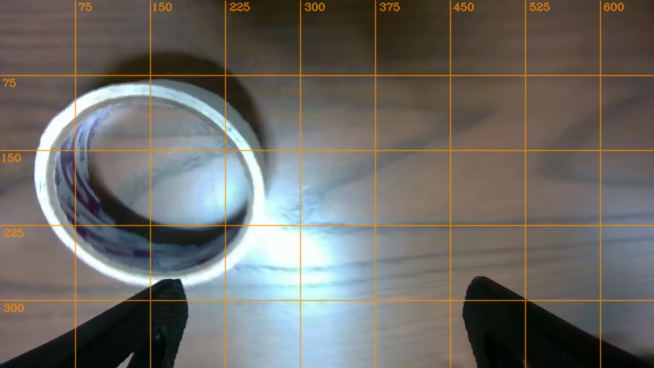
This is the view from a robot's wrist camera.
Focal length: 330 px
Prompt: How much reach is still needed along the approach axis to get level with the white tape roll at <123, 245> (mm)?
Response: 60mm

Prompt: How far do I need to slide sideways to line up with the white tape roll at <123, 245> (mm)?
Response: left by 98mm

